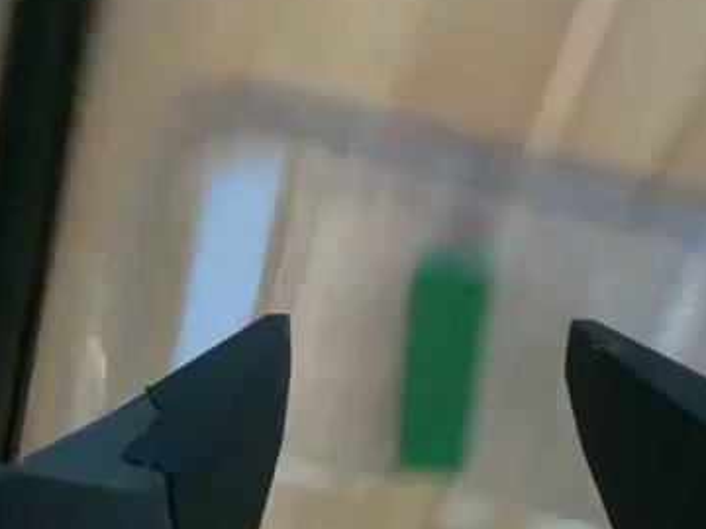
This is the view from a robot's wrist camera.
- Starting from the current fingertip position, how should the arm move in the gripper frame to reach the green bar? Give it in meters. Digits only. Use signs: + is right and down and forward.
= 0.015, 0.067, 0.104
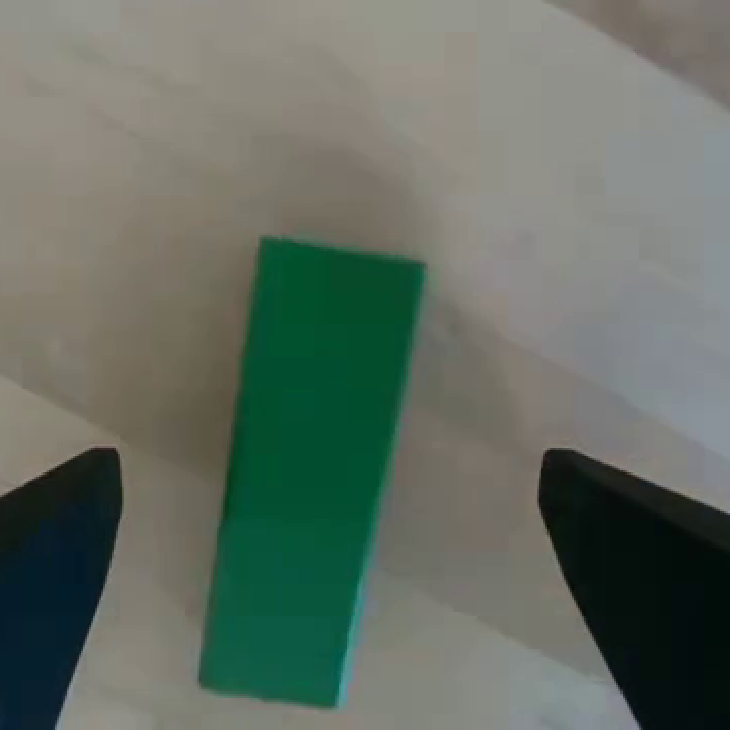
- Starting from the current fingertip position, how should the arm move in the gripper frame to reach the green bar? Give it in meters. Digits only. Positive means right and down and forward.
= -0.005, -0.006, -0.009
